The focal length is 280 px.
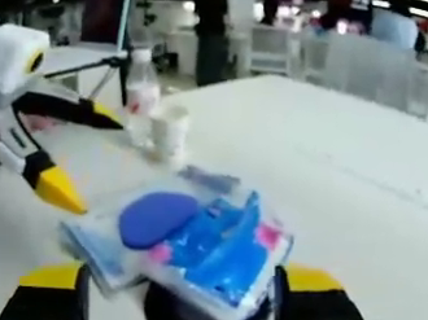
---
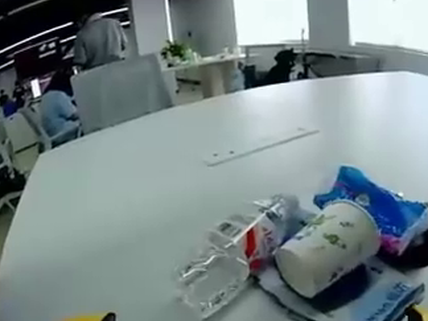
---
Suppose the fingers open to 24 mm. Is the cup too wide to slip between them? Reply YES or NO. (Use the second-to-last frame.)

YES

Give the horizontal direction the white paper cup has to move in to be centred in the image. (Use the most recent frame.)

left

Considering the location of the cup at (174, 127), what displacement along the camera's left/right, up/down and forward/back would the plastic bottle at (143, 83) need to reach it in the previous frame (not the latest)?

55 mm right, 82 mm down and 50 mm back

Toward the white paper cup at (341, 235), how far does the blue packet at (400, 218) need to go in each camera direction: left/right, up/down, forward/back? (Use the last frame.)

89 mm left, 10 mm down and 49 mm back

